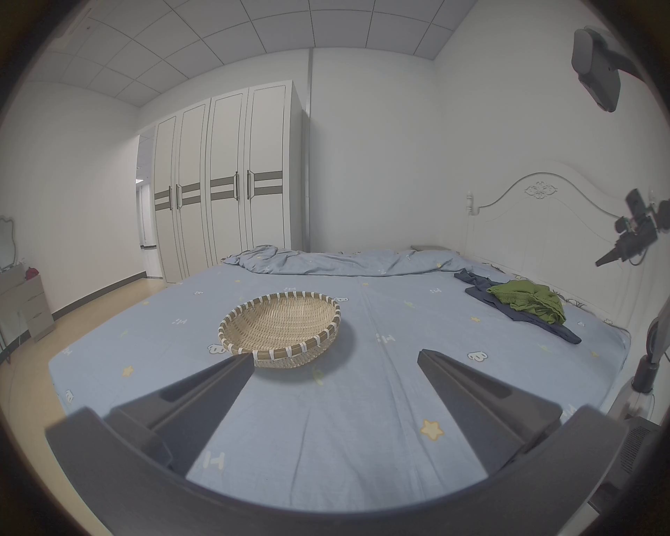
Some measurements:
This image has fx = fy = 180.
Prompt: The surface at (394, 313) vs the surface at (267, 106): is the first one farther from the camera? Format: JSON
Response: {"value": false}

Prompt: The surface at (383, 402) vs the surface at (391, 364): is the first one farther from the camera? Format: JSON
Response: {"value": false}

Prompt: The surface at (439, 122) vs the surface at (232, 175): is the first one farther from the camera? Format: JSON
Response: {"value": true}

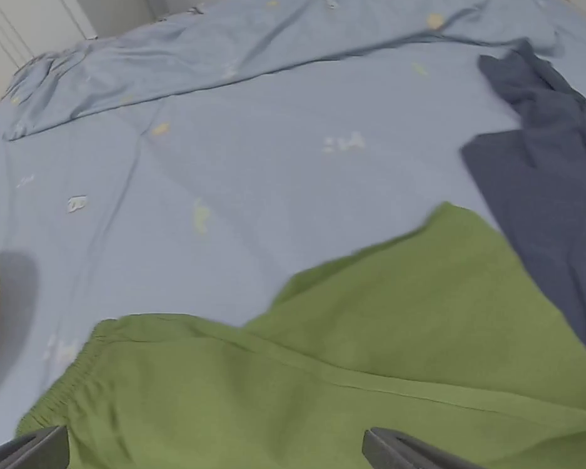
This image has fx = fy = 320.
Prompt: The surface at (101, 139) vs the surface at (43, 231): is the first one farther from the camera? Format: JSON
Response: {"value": true}

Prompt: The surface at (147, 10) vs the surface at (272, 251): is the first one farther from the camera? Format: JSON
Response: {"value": true}

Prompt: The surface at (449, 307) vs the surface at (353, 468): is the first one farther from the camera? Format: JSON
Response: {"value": true}

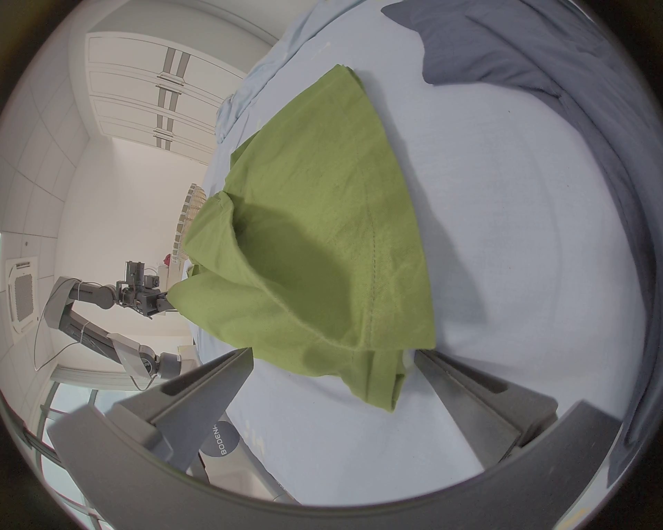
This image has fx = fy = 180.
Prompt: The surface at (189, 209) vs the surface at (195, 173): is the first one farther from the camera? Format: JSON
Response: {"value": false}

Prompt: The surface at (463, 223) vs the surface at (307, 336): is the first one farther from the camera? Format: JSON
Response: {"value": false}

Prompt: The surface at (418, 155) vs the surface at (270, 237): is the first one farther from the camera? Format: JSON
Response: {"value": false}

